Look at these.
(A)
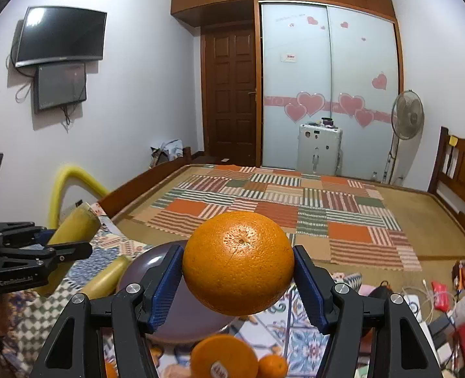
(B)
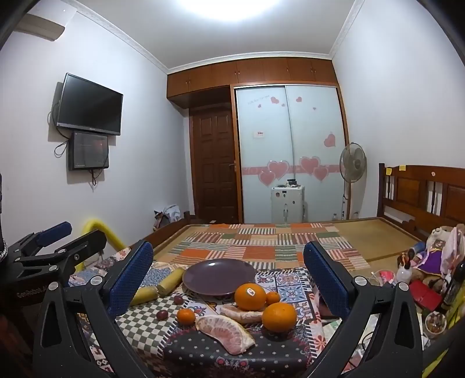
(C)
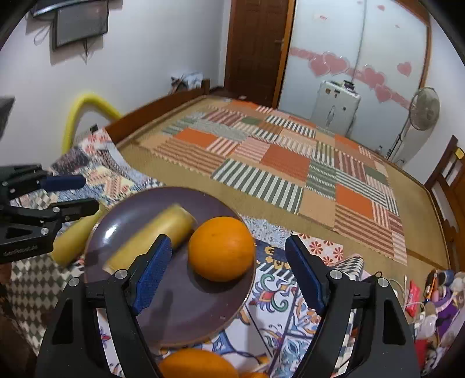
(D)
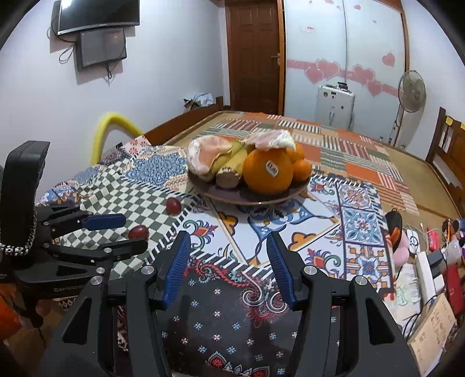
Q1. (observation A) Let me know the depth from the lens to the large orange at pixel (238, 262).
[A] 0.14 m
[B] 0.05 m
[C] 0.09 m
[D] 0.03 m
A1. C

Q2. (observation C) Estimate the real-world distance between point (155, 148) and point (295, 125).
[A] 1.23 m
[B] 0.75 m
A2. B

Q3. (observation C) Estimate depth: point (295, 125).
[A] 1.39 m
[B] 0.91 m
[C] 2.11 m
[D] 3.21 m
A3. B

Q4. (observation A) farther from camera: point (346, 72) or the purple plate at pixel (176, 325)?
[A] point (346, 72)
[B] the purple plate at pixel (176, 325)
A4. A

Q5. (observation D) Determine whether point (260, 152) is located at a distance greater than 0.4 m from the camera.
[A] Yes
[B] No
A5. B

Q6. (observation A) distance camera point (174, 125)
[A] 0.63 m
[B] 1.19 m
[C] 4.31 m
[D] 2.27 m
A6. D

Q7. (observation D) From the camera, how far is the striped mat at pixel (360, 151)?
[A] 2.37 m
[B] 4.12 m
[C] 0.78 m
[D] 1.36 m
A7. C

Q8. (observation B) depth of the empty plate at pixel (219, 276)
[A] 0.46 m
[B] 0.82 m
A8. A

